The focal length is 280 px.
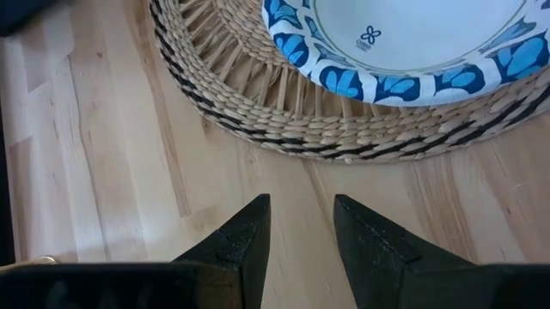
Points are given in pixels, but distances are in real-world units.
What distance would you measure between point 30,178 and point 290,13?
1.098ft

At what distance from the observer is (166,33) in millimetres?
248

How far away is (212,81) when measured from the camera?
22.3cm

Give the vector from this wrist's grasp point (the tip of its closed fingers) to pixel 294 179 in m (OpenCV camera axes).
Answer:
(0.002, -0.003, 0.090)

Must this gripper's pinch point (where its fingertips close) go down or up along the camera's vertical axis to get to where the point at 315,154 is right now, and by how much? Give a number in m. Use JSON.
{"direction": "up", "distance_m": 0.020}

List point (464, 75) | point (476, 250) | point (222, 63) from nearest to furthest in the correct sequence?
point (464, 75) → point (476, 250) → point (222, 63)

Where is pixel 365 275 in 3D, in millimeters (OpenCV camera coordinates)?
(24, 33, 77)

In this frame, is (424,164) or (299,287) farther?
(299,287)

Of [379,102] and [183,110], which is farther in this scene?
[183,110]

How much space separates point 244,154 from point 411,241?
6.34 inches

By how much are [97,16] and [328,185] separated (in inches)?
11.90

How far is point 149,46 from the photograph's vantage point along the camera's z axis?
0.264 m

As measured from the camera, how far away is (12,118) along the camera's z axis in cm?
32.9

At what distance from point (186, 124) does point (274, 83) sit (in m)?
0.086

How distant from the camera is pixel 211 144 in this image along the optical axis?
0.227 meters

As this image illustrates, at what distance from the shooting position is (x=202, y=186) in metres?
0.227

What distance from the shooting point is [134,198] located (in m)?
0.251

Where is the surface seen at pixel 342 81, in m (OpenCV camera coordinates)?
(0.033, -0.038, 0.140)

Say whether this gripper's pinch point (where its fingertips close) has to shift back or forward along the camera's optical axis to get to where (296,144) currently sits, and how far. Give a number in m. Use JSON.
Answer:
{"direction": "forward", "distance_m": 0.083}

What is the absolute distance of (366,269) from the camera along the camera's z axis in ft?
0.249

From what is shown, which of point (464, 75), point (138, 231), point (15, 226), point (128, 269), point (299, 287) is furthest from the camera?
point (15, 226)

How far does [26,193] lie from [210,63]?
10.45 inches

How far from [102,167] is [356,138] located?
0.240 m

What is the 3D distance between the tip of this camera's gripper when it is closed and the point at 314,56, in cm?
8.4

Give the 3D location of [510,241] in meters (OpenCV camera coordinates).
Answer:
(0.130, 0.047, 0.153)

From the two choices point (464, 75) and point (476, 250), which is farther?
point (476, 250)

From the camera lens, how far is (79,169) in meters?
0.280
